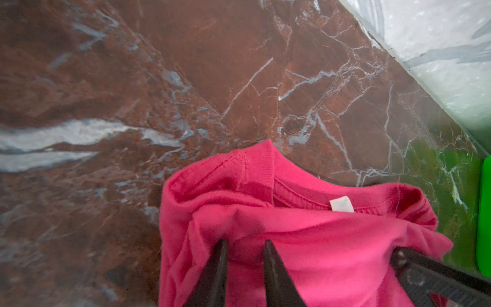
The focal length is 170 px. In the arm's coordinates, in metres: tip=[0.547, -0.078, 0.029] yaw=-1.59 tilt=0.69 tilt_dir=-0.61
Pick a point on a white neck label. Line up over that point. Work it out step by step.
White neck label: pixel (341, 204)
Where the gripper would land: (243, 252)
Gap right in the picture: about 0.090 m
Gap up in the picture: about 0.016 m
Picture right, in the arm's axes = (cos(yaw), sin(yaw)) = (cos(-1.59), sin(-1.59)) = (-0.019, -1.000)
Picture up, in the arm's axes = (-sin(yaw), cos(yaw)) = (1.000, -0.019)
Move = gap right * picture right + gap up * picture up = 0.090 * (-0.019, -1.000) + 0.016 * (1.000, -0.019) = (0.014, -0.090) m
Target = tip + move = (0.547, -0.078) + (0.014, -0.090) = (0.561, -0.168) m
Distance to move = sqrt(0.014^2 + (-0.090)^2) = 0.091 m
Lined up before the move (within 0.02 m)? 0.091 >= 0.02, so no
